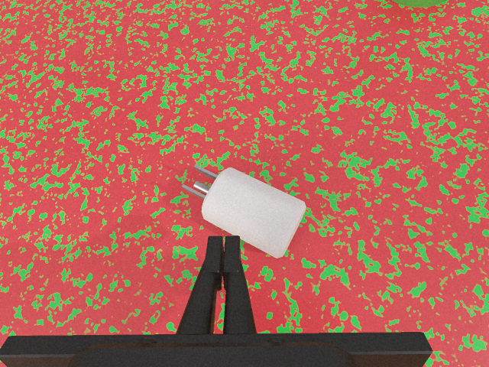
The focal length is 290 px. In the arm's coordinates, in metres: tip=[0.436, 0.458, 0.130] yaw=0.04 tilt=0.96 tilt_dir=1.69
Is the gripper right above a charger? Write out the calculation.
Charger: pixel (250, 209)
Where the gripper would land if lowered vertically: (238, 255)
Error right in the image ≈ 0.010 m
Error up in the image ≈ 0.019 m
Image right, in the arm's axes = (cos(yaw), sin(yaw)) = (cos(0.04), sin(0.04)) = (0.999, 0.040)
Image up, in the arm's axes = (-sin(yaw), cos(yaw)) = (-0.040, 0.999)
Move = error right * image right + error up * image up = 0.010 * (0.999, 0.040) + 0.019 * (-0.040, 0.999) = (0.009, 0.019) m
Goal = tip + move = (0.436, 0.458) + (0.009, 0.019) = (0.445, 0.477) m
Length of the move = sqrt(0.009^2 + 0.019^2) = 0.021 m
Lined up (within 0.02 m)? 0.021 >= 0.02, so no
